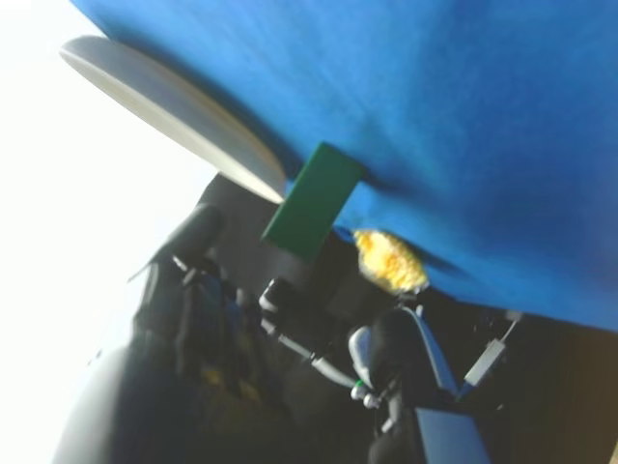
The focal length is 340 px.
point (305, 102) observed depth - 11.2 cm
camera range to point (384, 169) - 13.1 cm
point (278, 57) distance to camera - 9.2 cm
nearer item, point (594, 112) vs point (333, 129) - point (594, 112)
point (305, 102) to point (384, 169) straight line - 4.0 cm
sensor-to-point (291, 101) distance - 11.7 cm
